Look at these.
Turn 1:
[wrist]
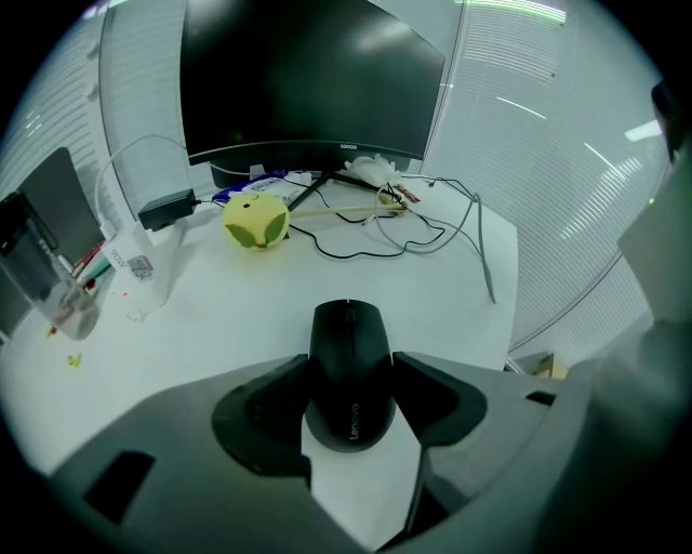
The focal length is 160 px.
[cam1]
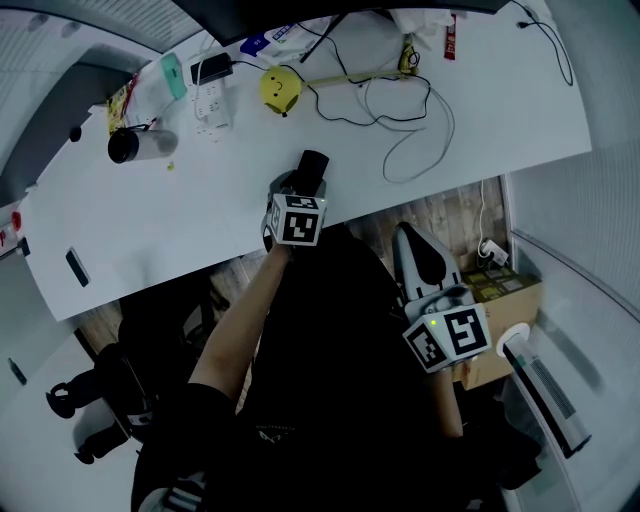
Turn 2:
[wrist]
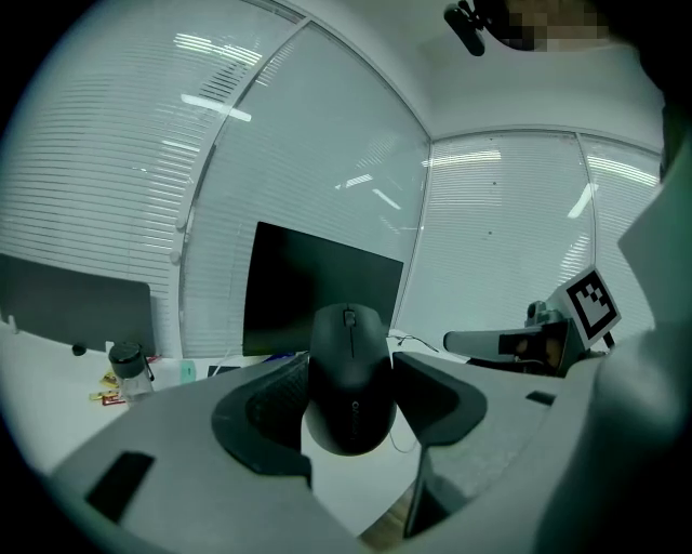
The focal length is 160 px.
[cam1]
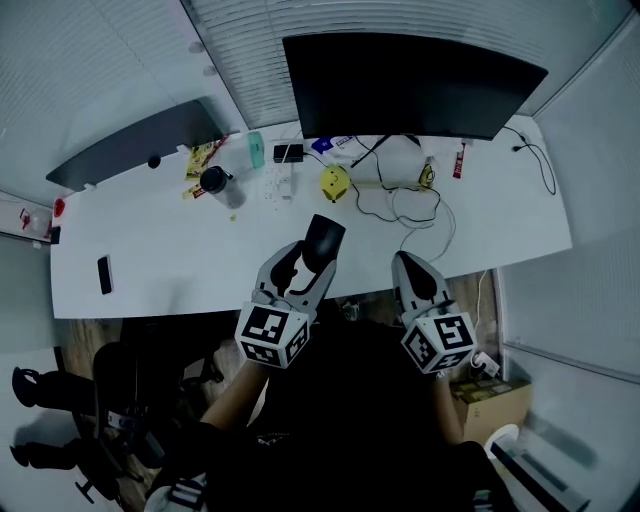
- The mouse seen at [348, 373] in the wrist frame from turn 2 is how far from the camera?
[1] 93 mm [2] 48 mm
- [1] 93 mm
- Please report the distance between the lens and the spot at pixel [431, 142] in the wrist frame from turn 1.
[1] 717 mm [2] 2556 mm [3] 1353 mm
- [1] 717 mm
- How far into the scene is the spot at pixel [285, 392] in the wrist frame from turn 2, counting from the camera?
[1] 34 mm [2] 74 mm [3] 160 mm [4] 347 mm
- [2] 74 mm
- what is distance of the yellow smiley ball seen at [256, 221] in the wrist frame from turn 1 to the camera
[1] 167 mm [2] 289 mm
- [1] 167 mm
